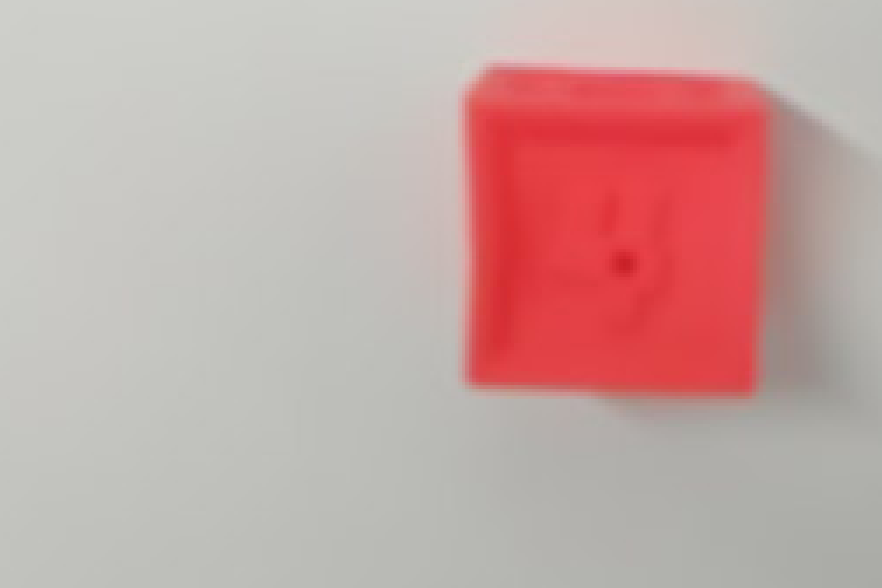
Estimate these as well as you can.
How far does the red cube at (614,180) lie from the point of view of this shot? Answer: 12.4 in
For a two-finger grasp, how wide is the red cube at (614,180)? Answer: 2.1 in
